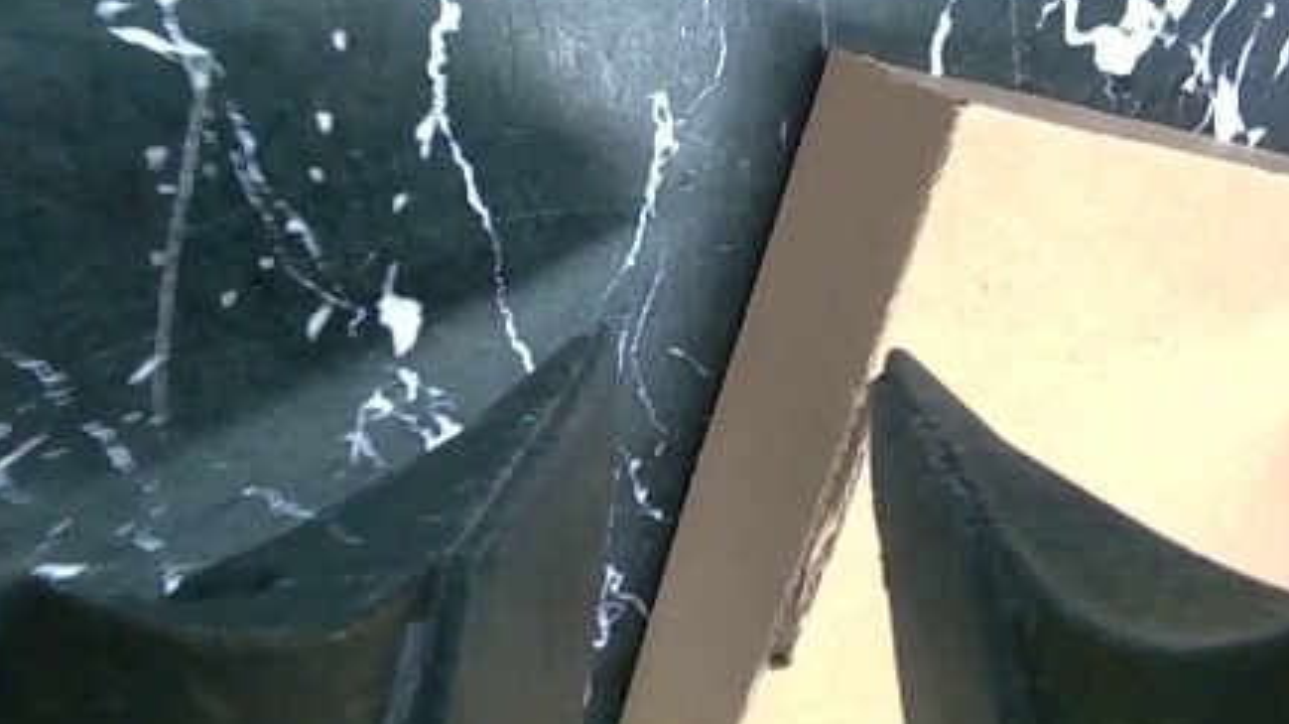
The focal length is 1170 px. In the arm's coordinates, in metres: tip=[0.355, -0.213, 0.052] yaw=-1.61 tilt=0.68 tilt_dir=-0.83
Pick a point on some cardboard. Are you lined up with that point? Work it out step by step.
Cardboard: pixel (1287, 359)
Where the gripper would land, going straight down: (627, 271)
Error right in the picture ≈ 0.114 m
Error up in the picture ≈ -0.031 m
Picture right, in the arm's axes = (cos(yaw), sin(yaw)) = (cos(-1.61), sin(-1.61)) = (-0.039, -0.999)
Picture up, in the arm's axes = (-sin(yaw), cos(yaw)) = (0.999, -0.039)
Move = error right · picture right + error up · picture up = 0.114 · (-0.039, -0.999) + (-0.031) · (0.999, -0.039) = (-0.035, -0.113) m
Goal = tip + move = (0.355, -0.213) + (-0.035, -0.113) = (0.320, -0.326) m
Distance to move = √((-0.035)² + (-0.113)²) = 0.118 m
Lined up (within 0.02 m)? 0.118 ≥ 0.02, so no
